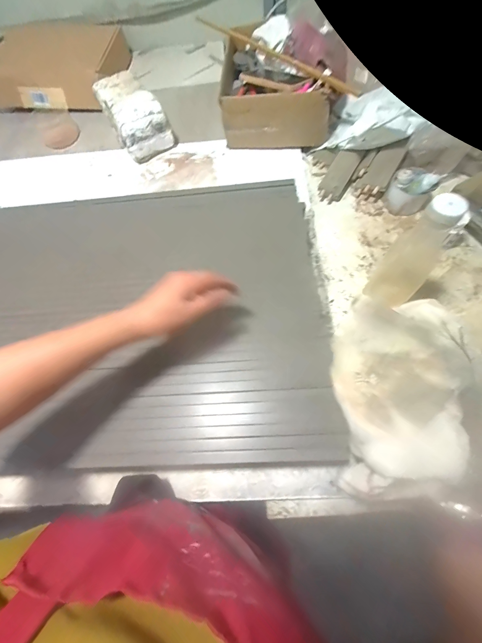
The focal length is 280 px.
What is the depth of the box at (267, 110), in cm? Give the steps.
Opposite edges: (218, 99), (328, 99)
Real span ≈ 28.0 cm
Apparent span = 328 - 218 = 110 px
Distance = focal length * real span / apparent span = 280 * 28.0 / 110 = 71.3 cm
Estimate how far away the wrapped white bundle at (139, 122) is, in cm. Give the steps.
Opposite edges: (114, 74), (157, 155)
Real span ≈ 23.8 cm
Apparent span = sqrt((157 - 114)^2 + (155 - 74)^2) = 92 px
Distance = focal length * real span / apparent span = 280 * 23.8 / 92 = 72.4 cm
